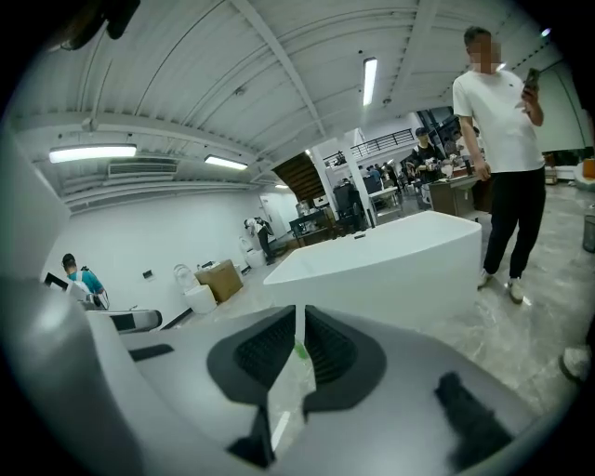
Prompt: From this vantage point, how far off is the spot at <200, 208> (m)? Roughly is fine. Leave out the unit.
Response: 3.3

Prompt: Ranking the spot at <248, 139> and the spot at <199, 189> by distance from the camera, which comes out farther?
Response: spot at <199, 189>

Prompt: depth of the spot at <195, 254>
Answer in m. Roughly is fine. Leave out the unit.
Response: 2.8

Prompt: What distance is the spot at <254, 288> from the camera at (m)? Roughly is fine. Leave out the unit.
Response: 2.5

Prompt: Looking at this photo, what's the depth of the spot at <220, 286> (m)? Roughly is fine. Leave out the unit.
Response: 2.4

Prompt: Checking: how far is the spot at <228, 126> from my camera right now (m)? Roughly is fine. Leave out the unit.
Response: 2.0

